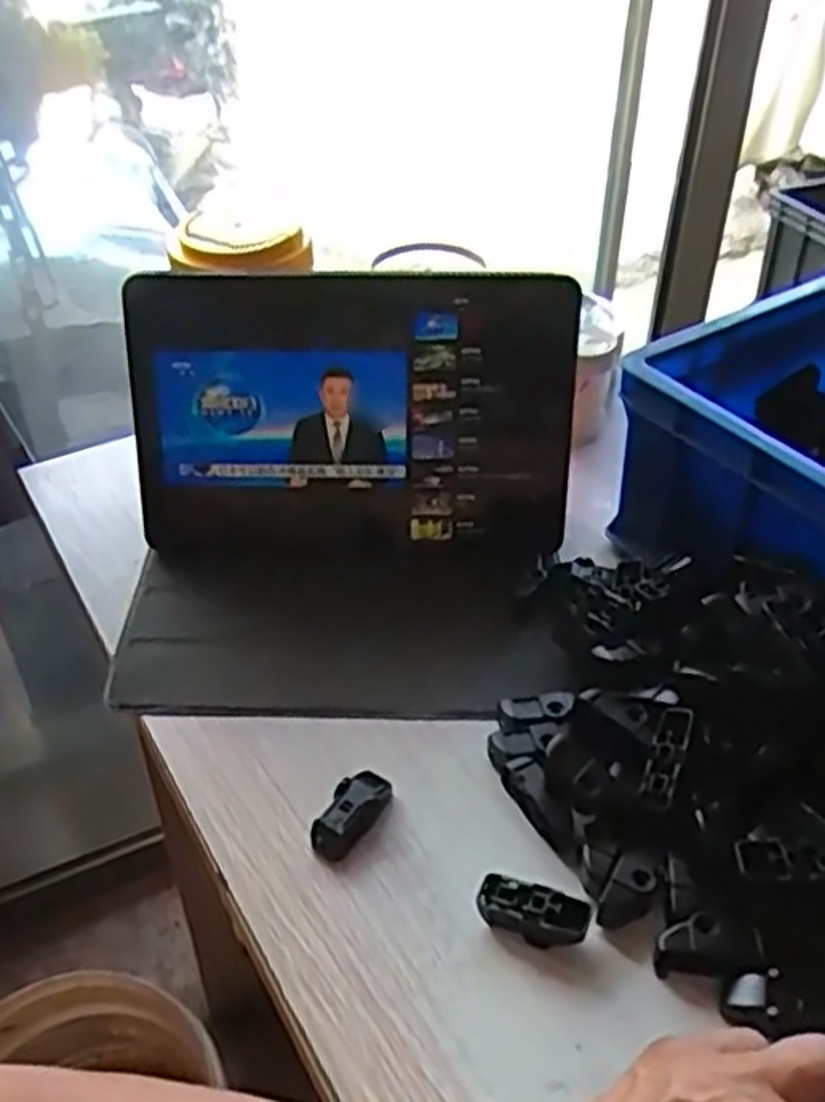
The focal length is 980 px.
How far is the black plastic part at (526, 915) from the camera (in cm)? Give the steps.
Endpoints: (478, 891), (586, 934)
Real span ≈ 4.9 cm
Span in the image = √((586 − 478)² + (934 − 891)²) = 116 px
Depth = focal length × real span ÷ span in the image = 980 × 4.9 ÷ 116 = 41.4 cm
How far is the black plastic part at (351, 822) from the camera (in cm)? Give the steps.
Endpoints: (377, 774), (318, 856)
Real span ≈ 4.7 cm
Span in the image = √((377 − 318)² + (856 − 774)²) = 101 px
Depth = focal length × real span ÷ span in the image = 980 × 4.7 ÷ 101 = 45.6 cm
